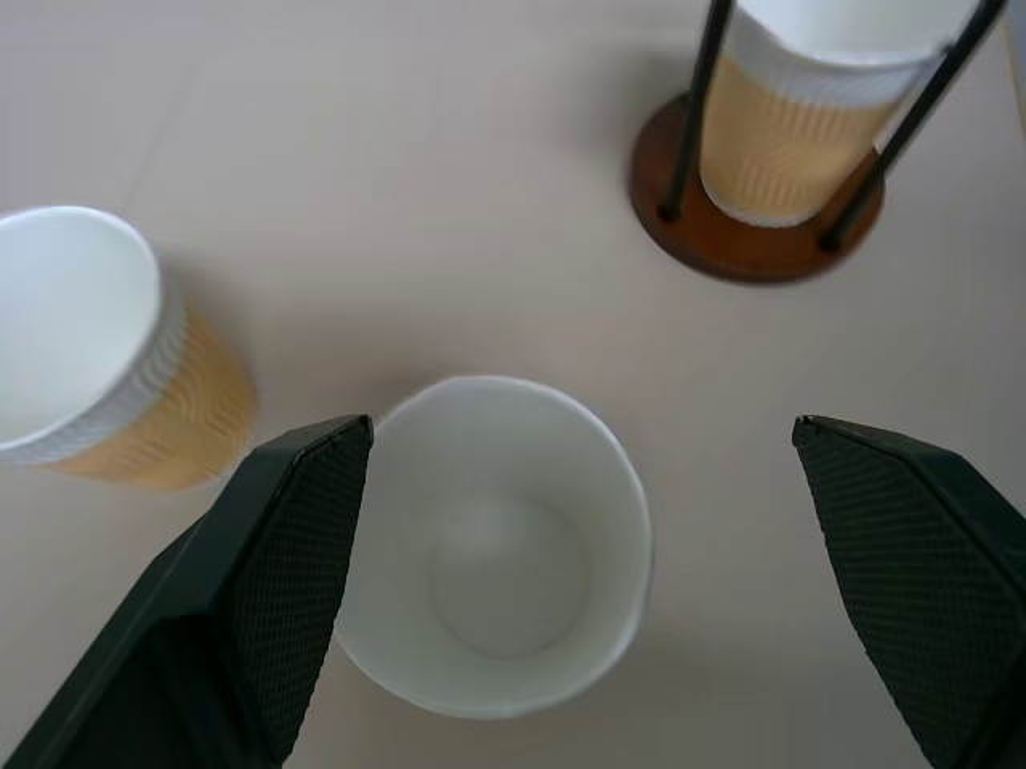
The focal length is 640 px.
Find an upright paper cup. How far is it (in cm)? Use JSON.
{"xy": [492, 540], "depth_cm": 22.2}
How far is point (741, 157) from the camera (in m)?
0.229
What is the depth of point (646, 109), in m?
0.291
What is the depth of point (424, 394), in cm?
15.2
